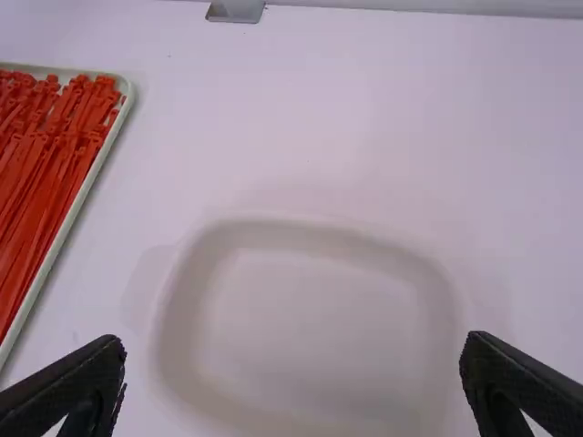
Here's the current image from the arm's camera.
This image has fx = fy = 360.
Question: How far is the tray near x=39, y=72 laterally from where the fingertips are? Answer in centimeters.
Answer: left by 28

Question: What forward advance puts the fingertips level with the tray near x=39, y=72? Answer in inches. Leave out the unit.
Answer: 14

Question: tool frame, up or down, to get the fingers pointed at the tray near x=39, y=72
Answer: up

